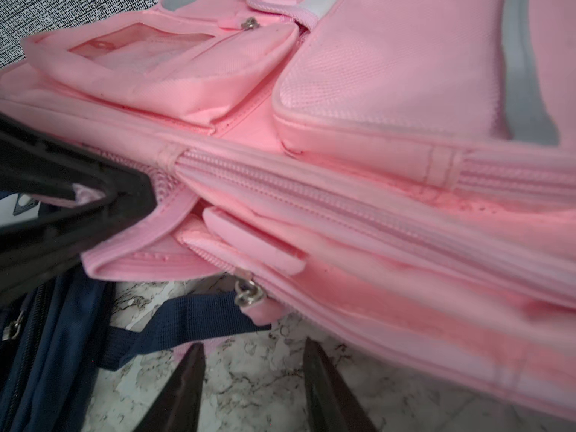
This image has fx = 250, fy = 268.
Query: Suppose you drive the end effector forward by 9 centimetres. Would you still come up short of the metal zipper slider at 11,332?
Result: no
Query: relative position of the grey reflective strip at 532,127 wrt fingertips in gripper coords
Roughly is fine. Say it as you would aloud.
Result: right: seven centimetres, then up: eight centimetres, then forward: one centimetre
Query: What's the sideways correction so the jaws line up with the metal zipper slider at 11,332? Roughly is fine. Say it as you would aloud.
Result: left: sixteen centimetres
